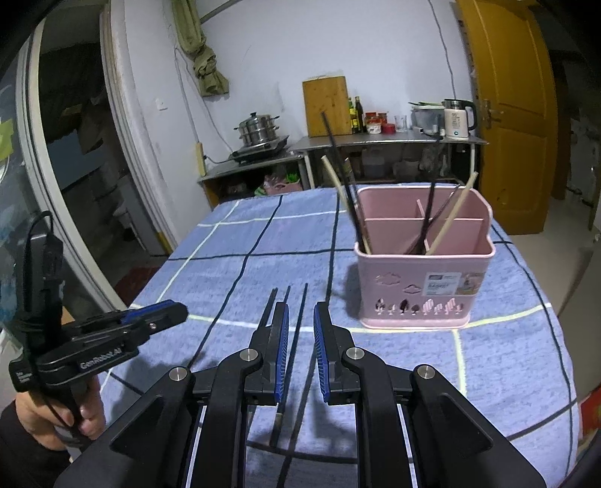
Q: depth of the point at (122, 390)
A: 22.7 cm
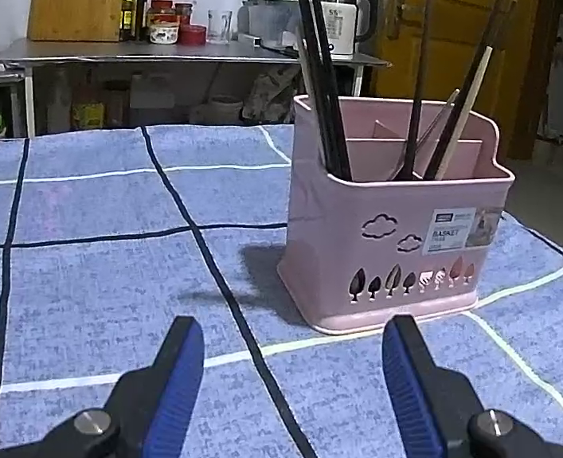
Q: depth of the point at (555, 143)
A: 329.1 cm
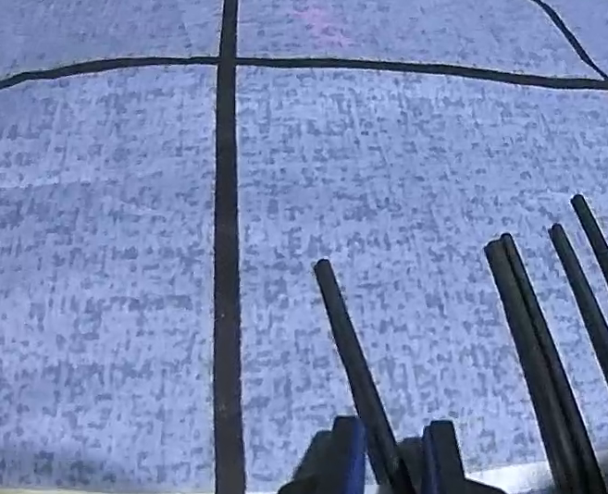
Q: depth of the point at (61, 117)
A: 18.7 cm
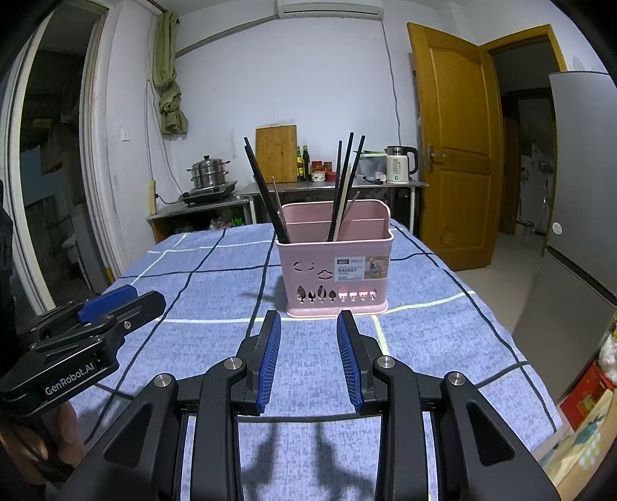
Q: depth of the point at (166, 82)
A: 115.1 cm
